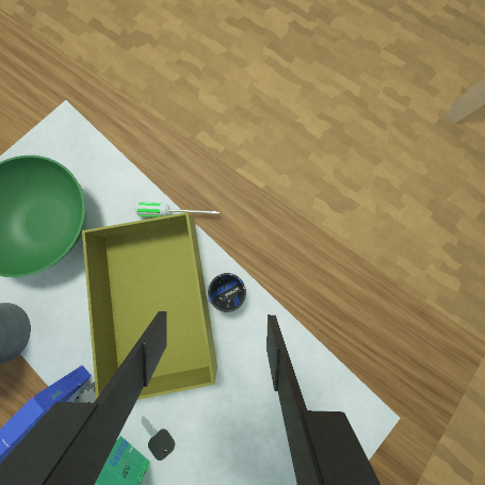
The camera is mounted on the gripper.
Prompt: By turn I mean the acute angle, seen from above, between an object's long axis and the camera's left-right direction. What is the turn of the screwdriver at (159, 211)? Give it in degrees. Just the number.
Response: 3

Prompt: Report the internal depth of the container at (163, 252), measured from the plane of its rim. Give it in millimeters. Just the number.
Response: 47

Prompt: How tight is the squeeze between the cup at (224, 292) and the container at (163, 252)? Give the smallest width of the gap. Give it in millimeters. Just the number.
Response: 6

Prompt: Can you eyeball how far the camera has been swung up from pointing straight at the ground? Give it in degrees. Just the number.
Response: 6

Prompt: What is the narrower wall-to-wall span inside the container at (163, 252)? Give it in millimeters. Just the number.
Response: 121

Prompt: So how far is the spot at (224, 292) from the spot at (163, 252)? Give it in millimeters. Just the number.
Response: 99

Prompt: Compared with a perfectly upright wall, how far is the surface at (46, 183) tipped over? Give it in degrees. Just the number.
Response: 51

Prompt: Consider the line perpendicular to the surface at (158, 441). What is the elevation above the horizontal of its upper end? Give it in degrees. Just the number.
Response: 90

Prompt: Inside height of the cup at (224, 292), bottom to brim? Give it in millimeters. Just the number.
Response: 34

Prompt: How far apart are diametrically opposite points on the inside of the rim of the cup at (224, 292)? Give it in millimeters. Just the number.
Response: 41

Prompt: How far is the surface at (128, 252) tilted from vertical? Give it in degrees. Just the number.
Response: 90

